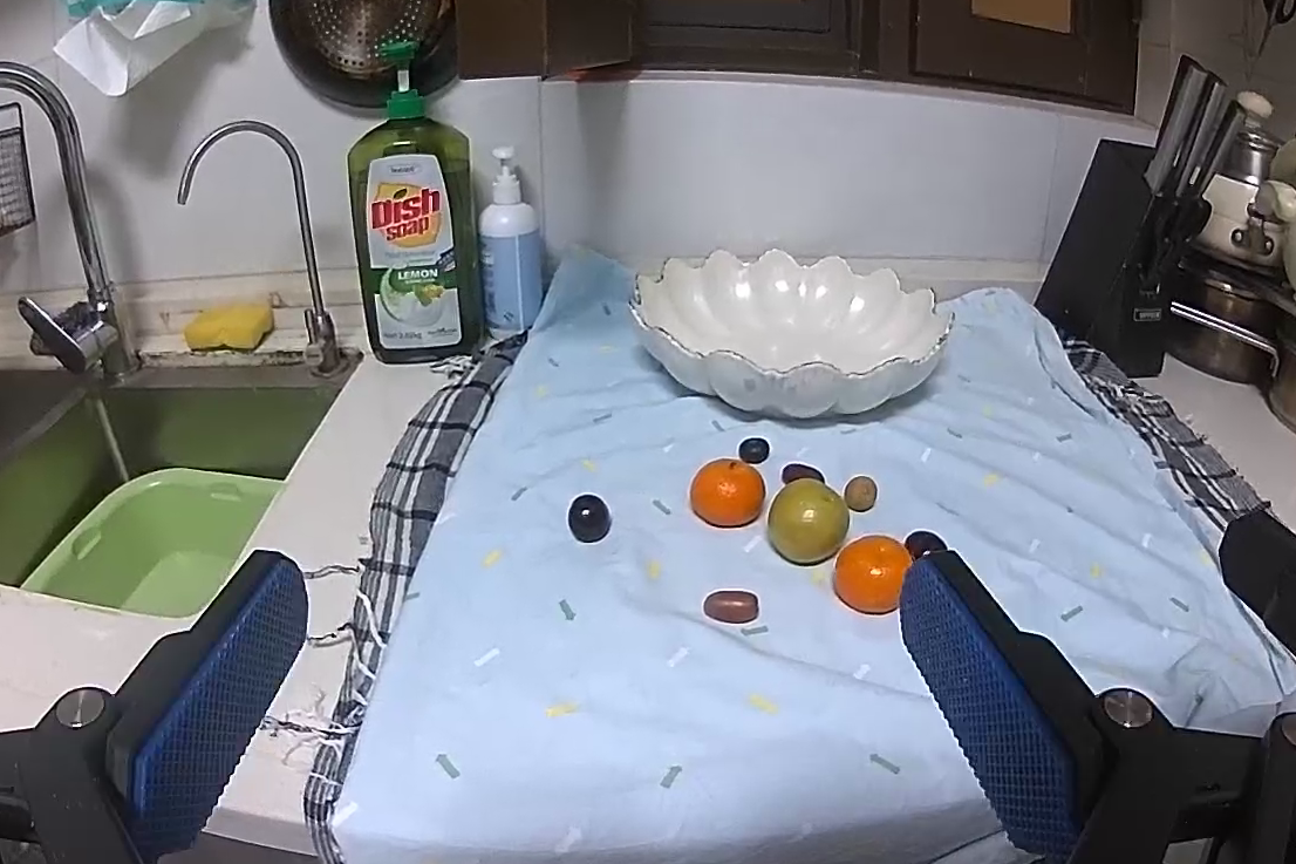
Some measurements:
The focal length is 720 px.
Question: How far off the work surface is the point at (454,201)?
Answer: 5.8in

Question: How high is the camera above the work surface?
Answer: 10.9in

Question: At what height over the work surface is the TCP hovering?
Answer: 7.6in

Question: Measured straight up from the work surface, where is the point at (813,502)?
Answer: 1.4in

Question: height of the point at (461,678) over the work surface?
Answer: 0.0in

